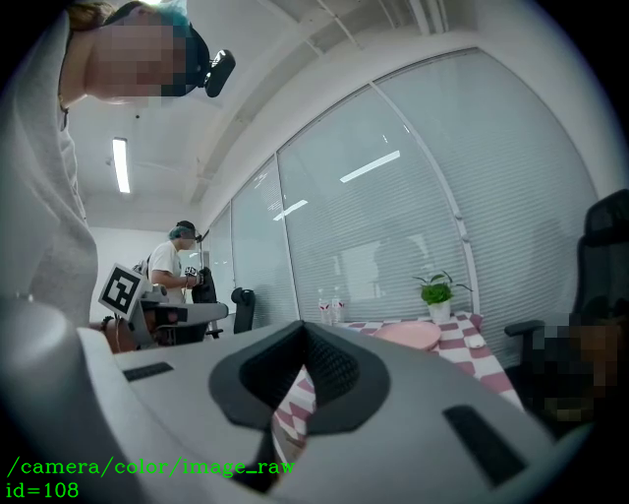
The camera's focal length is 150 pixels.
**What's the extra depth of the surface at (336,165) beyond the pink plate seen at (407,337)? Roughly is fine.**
47 cm

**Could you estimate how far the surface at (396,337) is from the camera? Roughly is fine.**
48 cm

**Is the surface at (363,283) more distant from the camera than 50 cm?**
Yes

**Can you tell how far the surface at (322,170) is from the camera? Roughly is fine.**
101 cm

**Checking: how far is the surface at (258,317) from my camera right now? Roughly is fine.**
148 cm

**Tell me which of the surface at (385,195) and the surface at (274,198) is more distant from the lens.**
The surface at (274,198)

